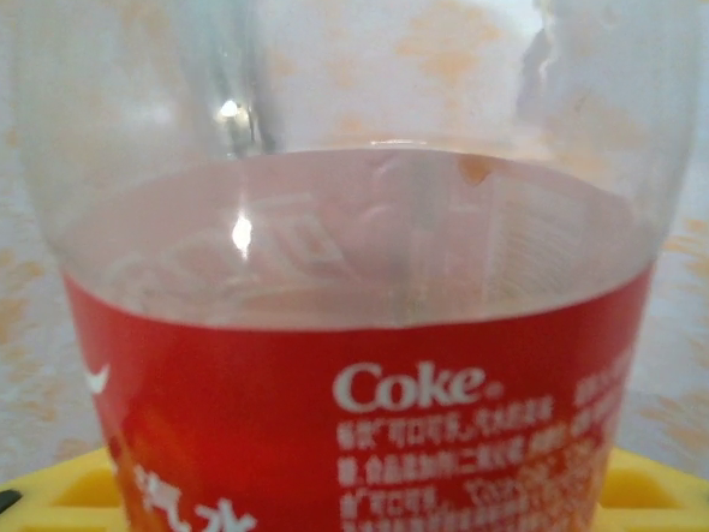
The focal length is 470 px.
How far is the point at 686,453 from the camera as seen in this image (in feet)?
1.011

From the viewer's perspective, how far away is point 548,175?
176mm

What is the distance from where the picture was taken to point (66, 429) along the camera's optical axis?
0.257 metres

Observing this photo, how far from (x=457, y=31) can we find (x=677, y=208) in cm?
15.2

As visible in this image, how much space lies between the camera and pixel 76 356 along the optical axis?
25.9 cm

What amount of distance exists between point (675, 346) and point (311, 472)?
0.315 meters

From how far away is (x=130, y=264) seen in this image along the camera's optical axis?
0.506 feet

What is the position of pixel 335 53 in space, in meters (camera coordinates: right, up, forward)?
(-0.012, 0.135, 0.300)

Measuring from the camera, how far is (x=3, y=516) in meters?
0.058

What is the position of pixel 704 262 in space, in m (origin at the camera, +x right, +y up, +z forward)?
(0.190, 0.002, 0.254)

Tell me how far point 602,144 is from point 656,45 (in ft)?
0.118

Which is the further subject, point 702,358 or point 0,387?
point 702,358

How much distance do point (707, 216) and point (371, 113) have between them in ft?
0.648

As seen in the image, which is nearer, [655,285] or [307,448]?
[307,448]

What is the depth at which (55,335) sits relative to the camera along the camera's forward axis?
24.8cm

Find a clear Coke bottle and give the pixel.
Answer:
[362, 340]

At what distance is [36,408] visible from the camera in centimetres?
24.2

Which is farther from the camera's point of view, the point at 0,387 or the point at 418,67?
the point at 418,67
